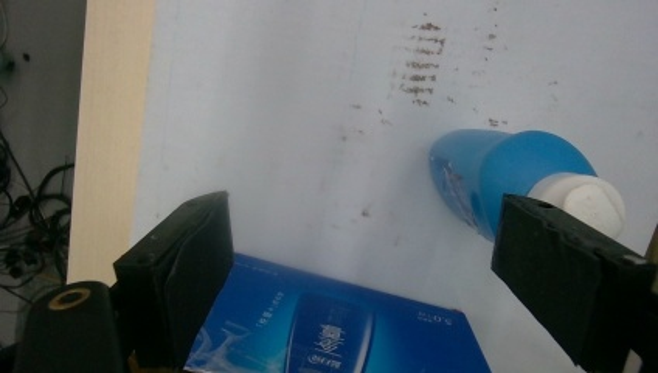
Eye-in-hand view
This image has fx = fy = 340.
the bottle at 508,176 depth estimate ... 15.5 cm
depth of the surface at 540,128 ... 30.2 cm
depth of the carton at 334,327 ... 25.9 cm
estimated depth of the surface at 418,135 ... 31.6 cm
